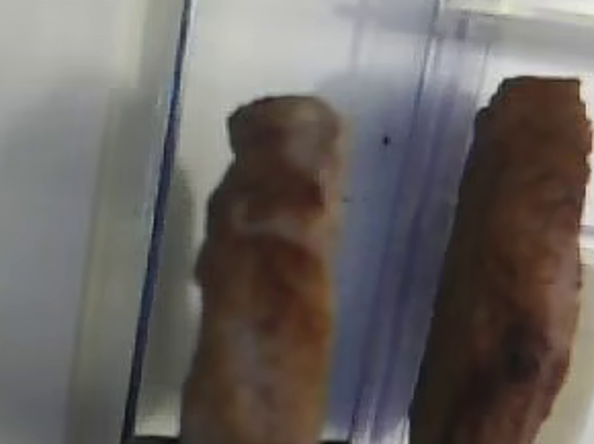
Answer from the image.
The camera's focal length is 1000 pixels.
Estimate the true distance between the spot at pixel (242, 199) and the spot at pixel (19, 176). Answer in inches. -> 5.9 inches
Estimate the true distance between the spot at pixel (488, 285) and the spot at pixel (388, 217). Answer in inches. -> 3.4 inches
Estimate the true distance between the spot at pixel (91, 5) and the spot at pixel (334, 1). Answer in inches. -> 2.2 inches
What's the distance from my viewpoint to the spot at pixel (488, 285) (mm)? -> The depth is 156 millimetres.
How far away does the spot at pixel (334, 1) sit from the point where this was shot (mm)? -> I'd estimate 233 millimetres.
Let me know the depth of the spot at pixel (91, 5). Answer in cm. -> Looks like 23.6 centimetres.
